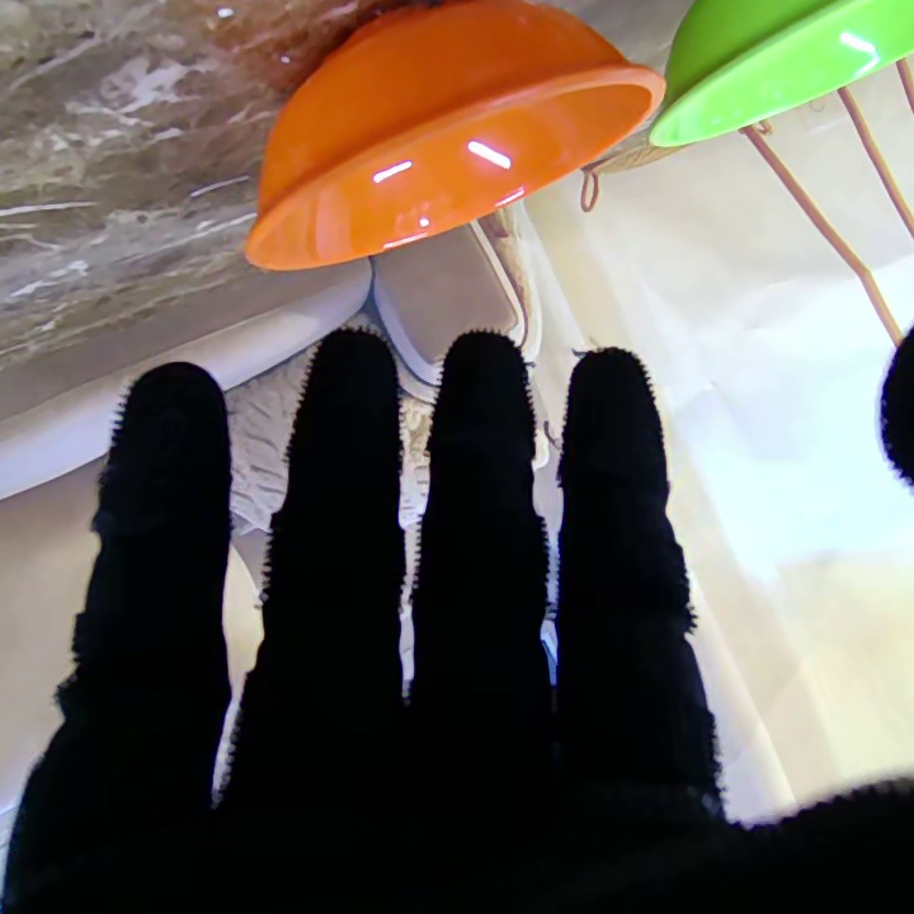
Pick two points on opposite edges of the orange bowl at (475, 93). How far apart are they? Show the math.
Real size ≈ 10.6 cm
Opposite edges: (261, 176), (619, 52)
Apparent size = sqrt((619 - 261)^2 + (176 - 52)^2) = 379 px
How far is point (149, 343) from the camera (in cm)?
50.0
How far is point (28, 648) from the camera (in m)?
0.484
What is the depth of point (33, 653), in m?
0.484
